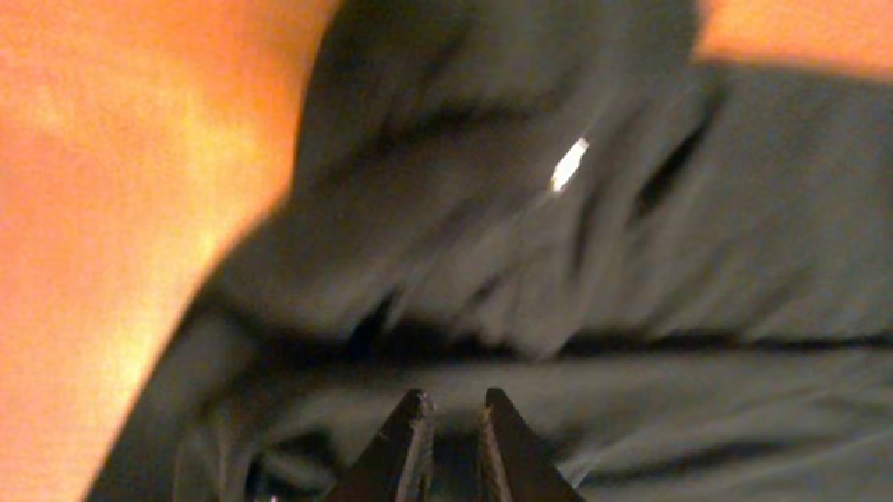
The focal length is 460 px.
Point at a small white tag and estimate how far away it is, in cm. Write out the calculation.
Pixel: (565, 169)
Edges: (551, 190), (585, 140)
Span in pixels = √((585 − 551)² + (190 − 140)²) = 60 px
Real span ≈ 3.4 cm
Depth = focal length × real span ÷ span in pixels = 460 × 3.4 ÷ 60 = 26.1 cm
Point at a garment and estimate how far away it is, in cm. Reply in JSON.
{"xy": [662, 297], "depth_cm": 27.2}
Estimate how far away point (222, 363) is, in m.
0.207
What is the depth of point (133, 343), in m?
0.196
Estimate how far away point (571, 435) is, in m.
0.260
